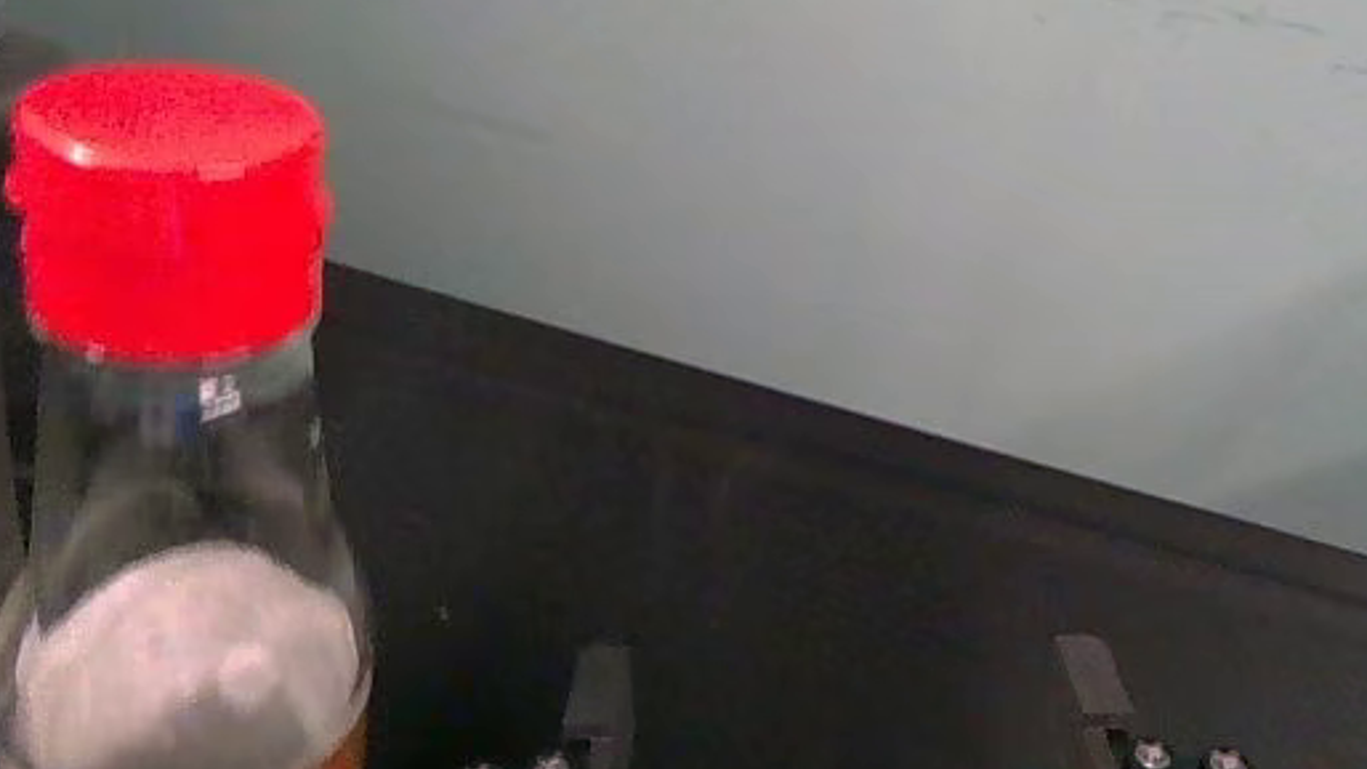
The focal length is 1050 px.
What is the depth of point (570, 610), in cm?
28.9
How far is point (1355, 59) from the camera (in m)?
0.595
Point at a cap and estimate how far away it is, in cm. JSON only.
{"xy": [166, 179], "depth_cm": 9.7}
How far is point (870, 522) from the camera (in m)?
0.350
